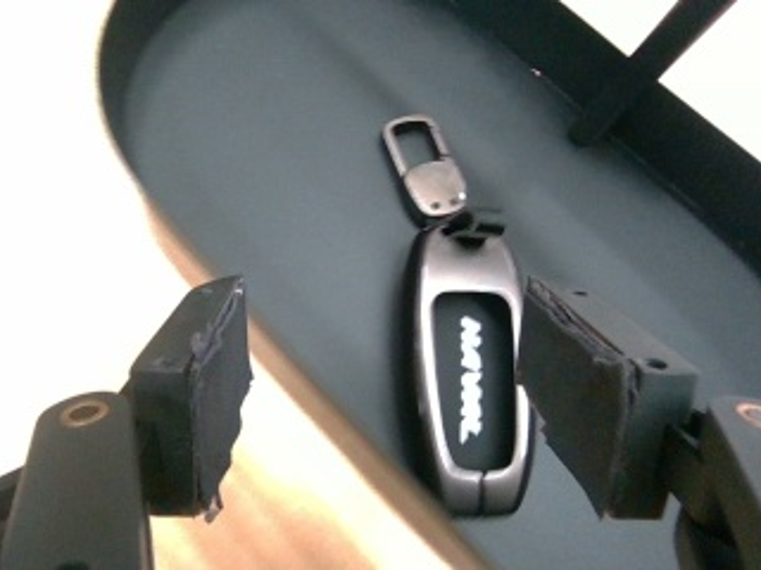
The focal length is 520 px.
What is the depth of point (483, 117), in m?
0.196
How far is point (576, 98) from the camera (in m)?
0.198
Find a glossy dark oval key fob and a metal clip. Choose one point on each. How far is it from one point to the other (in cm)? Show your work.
Glossy dark oval key fob: at (467, 290), depth ≈ 16.0 cm
Metal clip: at (434, 179), depth ≈ 18.5 cm
Difference across the image ≈ 4.0 cm
Depth difference = 18.5 - 16.0 = 2.5 cm
Straight-line distance = √(difference across the image² + depth difference²) = √(4.0² + 2.5²) = 4.7 cm
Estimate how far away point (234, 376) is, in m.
0.089
